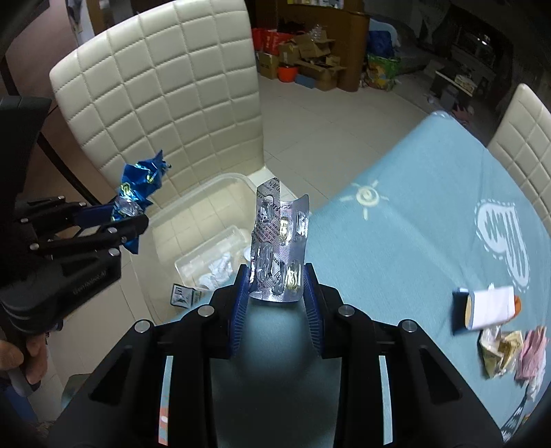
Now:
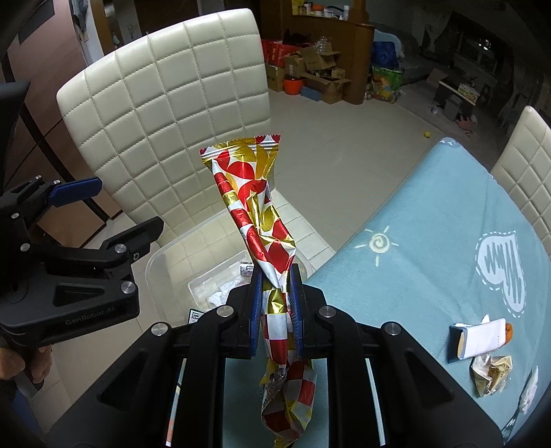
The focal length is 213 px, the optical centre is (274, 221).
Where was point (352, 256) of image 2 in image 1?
[337, 209]
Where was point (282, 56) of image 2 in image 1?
[276, 44]
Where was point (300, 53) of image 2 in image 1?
[294, 41]
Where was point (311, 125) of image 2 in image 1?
[305, 111]
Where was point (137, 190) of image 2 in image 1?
[124, 164]
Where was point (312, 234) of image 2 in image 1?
hidden
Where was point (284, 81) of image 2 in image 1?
[279, 69]
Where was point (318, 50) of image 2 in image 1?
[313, 38]
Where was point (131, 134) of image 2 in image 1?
[119, 108]
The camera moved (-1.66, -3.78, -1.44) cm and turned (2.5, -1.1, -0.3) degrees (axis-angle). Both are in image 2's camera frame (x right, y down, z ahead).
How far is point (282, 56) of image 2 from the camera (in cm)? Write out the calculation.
In image 1: (276, 44)
Lens distortion: too large to triangulate
Depth by eye: about 162.5 cm
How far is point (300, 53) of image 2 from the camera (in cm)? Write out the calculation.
In image 1: (294, 41)
Lens distortion: too large to triangulate
Depth by eye: about 153.7 cm
